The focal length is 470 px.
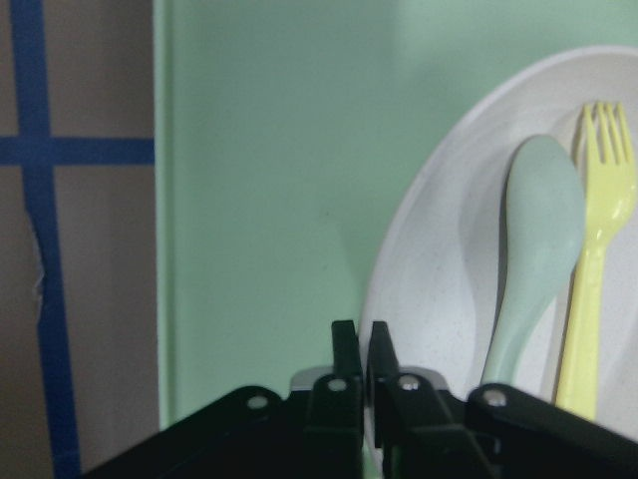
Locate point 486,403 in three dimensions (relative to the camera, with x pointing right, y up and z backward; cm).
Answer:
(3.6, -3.7, -10.4)

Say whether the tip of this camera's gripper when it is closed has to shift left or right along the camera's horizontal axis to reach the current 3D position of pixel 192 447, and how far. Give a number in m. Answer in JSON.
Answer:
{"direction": "left", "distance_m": 0.040}

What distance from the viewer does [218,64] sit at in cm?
19.7

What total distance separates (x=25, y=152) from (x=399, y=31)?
0.535 feet

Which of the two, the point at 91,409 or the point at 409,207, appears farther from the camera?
the point at 91,409

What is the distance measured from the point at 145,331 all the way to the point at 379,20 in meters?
0.17

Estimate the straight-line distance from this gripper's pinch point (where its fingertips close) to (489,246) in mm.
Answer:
67

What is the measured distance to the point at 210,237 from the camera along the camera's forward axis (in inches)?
8.21

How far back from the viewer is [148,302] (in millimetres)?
205

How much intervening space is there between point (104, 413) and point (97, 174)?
105 millimetres

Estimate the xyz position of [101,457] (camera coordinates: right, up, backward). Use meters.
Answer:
(-0.101, -0.098, -0.209)

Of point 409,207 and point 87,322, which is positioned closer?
point 409,207

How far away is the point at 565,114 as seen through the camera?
17.9 centimetres

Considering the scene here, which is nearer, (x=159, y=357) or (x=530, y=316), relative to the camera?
(x=530, y=316)

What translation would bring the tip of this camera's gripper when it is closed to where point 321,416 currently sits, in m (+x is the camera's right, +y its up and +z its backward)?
(-0.013, 0.002, 0.062)

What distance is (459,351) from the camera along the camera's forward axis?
0.18 m

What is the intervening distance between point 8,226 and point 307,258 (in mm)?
123

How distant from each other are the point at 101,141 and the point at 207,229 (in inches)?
2.17

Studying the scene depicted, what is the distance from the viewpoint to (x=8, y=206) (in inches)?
6.98

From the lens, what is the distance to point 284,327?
22.8cm

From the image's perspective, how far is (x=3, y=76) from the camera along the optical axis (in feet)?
0.56

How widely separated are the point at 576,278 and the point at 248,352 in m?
0.15

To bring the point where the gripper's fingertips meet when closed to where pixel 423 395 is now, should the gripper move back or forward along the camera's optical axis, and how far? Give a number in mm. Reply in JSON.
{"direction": "back", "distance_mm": 53}

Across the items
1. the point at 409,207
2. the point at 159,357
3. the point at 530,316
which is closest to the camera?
the point at 409,207

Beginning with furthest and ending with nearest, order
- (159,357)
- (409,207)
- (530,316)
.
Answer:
(159,357)
(530,316)
(409,207)

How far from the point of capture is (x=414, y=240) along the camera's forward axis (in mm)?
167

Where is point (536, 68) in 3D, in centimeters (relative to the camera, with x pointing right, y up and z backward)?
(7.0, 5.7, -15.6)
